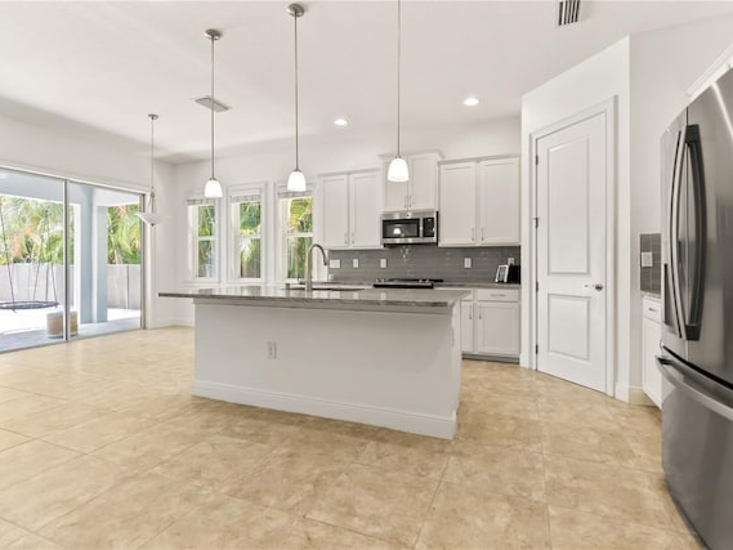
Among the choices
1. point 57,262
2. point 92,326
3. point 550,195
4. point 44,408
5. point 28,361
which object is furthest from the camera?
point 92,326

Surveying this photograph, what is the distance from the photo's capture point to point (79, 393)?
11.3 feet

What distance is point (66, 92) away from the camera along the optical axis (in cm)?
418

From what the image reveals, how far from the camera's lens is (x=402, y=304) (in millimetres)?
2246

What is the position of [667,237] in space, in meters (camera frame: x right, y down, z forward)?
(1.40, -0.17, 1.78)

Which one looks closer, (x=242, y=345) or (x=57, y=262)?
(x=242, y=345)

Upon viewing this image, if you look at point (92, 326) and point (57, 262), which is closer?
point (57, 262)

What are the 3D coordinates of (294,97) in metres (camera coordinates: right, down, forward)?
(-0.79, -1.96, 4.34)

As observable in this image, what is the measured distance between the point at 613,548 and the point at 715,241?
1242mm

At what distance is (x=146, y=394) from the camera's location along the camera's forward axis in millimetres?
3393

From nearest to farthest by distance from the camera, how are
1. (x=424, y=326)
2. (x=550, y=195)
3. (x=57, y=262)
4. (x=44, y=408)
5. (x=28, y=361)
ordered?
(x=424, y=326) → (x=44, y=408) → (x=550, y=195) → (x=28, y=361) → (x=57, y=262)

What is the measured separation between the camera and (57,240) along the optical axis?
5568 millimetres

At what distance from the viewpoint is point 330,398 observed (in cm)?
283

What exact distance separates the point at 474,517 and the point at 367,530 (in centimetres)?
48

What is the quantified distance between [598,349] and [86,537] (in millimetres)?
3616

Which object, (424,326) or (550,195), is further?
(550,195)

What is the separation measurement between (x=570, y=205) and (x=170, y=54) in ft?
12.6

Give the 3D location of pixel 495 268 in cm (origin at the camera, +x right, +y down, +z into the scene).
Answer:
(164, -8, 492)

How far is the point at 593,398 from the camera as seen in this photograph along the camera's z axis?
318cm

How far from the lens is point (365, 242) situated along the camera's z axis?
5416mm

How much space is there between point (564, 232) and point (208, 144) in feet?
17.1

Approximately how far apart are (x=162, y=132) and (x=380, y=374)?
4.82 m

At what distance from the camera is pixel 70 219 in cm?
573
